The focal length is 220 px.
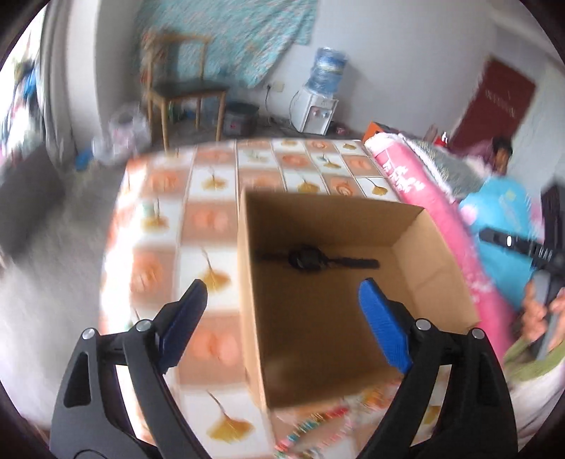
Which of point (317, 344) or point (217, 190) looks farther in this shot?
point (217, 190)

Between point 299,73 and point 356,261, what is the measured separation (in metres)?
1.725

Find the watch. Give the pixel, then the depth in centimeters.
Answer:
(306, 258), 30.9 centimeters

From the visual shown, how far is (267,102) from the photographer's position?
1629 millimetres

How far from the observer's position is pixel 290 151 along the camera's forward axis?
532 millimetres

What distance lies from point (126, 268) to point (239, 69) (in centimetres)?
167.4

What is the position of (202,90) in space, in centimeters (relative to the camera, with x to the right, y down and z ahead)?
(-42.5, -69.9, 90.9)

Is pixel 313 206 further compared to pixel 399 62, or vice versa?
pixel 399 62

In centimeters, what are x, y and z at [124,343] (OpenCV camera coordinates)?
(-5.5, 4.0, 5.0)

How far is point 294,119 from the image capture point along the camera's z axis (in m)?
1.725

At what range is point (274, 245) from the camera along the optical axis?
0.317m

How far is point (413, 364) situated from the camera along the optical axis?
0.049 m

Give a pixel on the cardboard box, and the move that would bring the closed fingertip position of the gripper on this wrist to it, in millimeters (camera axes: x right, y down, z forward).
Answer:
(420, 254), offset (240, 17, 196)

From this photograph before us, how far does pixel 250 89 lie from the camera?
149.4 cm

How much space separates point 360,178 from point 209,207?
14.78 inches

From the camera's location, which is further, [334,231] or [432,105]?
[432,105]

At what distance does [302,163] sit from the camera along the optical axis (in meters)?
0.508

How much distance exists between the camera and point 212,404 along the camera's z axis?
168 mm

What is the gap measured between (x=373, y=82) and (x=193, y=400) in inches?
90.11
